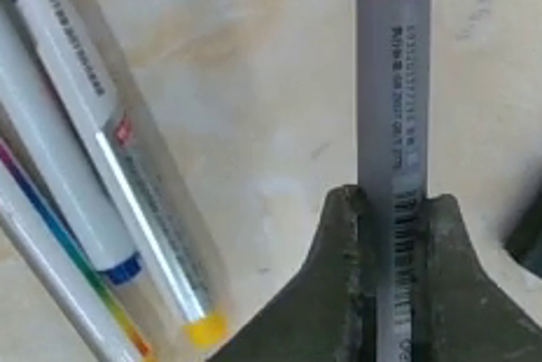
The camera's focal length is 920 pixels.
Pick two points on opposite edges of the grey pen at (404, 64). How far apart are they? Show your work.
True size ~ 1.0 cm
Endpoints: (359, 64), (429, 65)
Size in pixels = sqrt((429 - 359)**2 + (65 - 64)**2) = 70 px
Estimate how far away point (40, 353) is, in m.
0.202
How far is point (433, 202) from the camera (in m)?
0.139
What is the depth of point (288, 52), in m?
0.198
